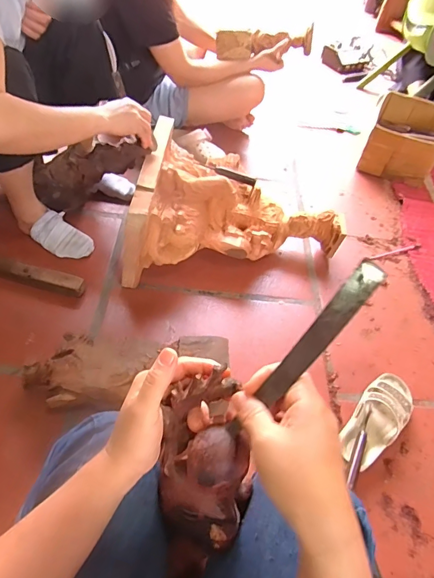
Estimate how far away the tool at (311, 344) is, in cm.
30.1
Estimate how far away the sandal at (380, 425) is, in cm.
77.7
